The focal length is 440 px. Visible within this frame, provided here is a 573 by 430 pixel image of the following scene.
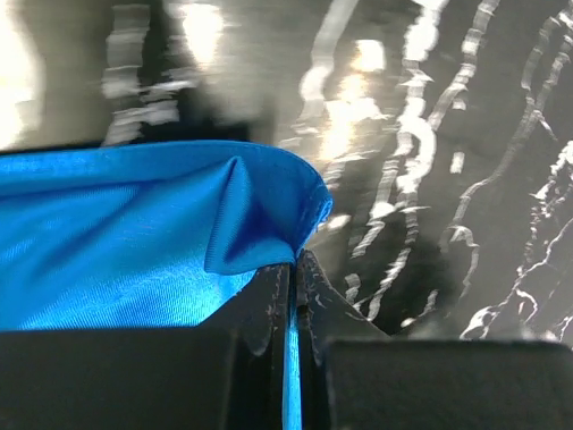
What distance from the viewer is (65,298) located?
0.150 m

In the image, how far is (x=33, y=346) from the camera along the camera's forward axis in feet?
0.115

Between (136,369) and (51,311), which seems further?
(51,311)

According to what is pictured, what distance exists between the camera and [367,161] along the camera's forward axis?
6.89 inches

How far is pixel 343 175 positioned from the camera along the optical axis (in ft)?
0.573

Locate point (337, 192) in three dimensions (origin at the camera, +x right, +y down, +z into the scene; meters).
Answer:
(0.021, -0.009, 0.178)

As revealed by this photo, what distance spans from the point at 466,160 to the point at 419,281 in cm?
6.9

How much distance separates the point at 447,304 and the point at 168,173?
0.578 ft

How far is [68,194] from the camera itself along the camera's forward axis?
0.139 m

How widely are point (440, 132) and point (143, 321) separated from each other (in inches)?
5.46

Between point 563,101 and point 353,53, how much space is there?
115 mm

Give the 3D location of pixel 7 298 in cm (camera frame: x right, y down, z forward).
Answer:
(-8.9, 2.7, 14.5)

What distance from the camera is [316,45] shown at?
0.469 feet

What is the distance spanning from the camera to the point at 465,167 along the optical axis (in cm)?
19.6

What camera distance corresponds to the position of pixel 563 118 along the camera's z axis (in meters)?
0.202

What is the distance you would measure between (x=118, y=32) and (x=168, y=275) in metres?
0.082

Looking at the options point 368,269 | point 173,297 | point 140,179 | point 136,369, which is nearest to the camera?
point 136,369

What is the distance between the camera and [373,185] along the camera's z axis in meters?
0.183

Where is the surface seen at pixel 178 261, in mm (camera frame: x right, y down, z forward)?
(-38, 16, 159)

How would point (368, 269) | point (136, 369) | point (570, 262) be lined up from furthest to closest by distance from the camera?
point (570, 262)
point (368, 269)
point (136, 369)

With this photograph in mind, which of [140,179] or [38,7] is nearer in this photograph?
[38,7]

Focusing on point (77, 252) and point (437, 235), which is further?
point (437, 235)

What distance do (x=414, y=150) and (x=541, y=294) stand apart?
16.9 cm
